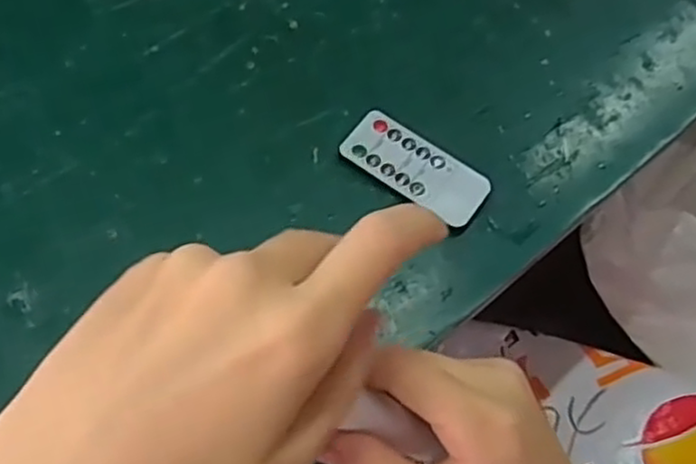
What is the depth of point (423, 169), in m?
0.41
